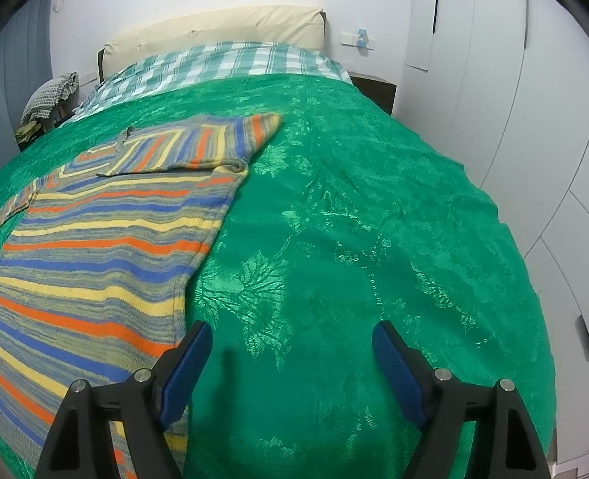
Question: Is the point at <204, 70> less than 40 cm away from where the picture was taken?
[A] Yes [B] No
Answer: B

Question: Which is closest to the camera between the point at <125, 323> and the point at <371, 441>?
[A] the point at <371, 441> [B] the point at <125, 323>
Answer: A

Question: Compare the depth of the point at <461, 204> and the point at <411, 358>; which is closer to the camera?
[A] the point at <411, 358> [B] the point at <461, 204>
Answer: A

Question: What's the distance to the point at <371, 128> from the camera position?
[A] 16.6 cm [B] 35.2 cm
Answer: B

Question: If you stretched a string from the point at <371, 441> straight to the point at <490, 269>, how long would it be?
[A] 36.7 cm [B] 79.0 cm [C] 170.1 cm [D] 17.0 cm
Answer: D

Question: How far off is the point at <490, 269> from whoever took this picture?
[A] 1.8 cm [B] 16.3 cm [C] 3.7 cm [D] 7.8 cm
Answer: B

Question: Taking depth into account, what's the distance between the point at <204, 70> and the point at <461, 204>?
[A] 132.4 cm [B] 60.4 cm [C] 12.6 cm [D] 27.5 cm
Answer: A

